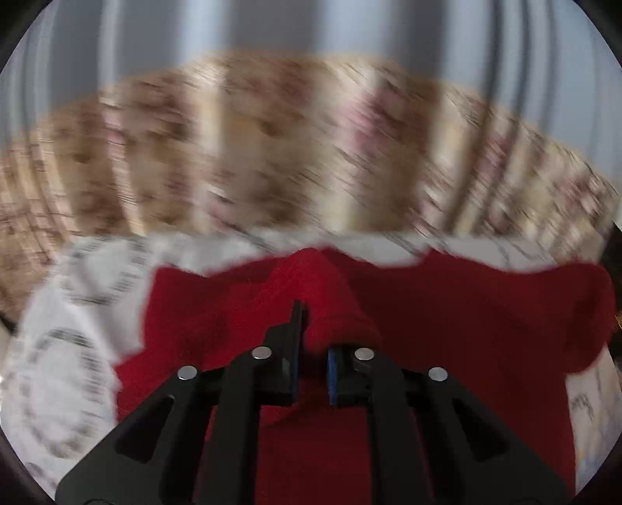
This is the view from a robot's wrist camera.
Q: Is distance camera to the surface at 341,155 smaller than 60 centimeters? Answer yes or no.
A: yes
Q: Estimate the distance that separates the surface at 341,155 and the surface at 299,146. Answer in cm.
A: 10.0 centimeters
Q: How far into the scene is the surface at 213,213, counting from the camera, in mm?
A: 393 millimeters
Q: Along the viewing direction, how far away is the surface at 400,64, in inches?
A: 10.5 inches
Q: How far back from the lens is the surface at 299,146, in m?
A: 0.418 meters
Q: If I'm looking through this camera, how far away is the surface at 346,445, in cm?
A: 12.9 centimeters
